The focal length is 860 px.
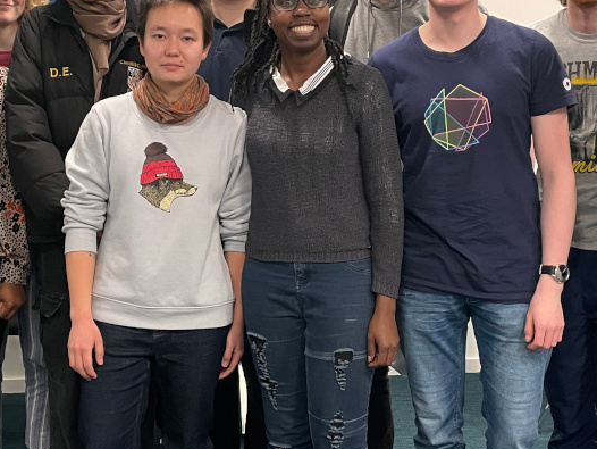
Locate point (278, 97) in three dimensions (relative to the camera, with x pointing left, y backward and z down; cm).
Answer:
(5, -193, -29)

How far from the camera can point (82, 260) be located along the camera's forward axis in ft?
6.49

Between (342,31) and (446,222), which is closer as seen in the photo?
(446,222)

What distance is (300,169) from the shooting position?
189 centimetres

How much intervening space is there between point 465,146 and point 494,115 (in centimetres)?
9

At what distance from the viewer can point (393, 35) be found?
7.88ft

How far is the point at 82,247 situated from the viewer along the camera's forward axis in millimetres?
1978

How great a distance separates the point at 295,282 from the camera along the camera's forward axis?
190 centimetres

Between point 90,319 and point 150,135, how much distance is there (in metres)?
0.45

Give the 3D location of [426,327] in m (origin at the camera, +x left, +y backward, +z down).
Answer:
(-0.30, -2.06, 0.24)

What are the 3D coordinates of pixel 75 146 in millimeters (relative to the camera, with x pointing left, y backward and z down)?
(523, -1993, -184)

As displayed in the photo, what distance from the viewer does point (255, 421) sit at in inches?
103

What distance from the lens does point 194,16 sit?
1.94 metres

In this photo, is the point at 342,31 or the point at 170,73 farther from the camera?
the point at 342,31

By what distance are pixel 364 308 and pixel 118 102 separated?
0.74 meters

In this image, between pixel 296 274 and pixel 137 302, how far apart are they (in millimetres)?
382

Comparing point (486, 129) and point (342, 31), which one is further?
point (342, 31)

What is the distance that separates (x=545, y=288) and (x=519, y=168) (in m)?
0.28

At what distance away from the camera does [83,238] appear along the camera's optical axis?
6.49 ft

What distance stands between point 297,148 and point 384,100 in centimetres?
22

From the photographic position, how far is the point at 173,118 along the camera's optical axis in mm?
1957
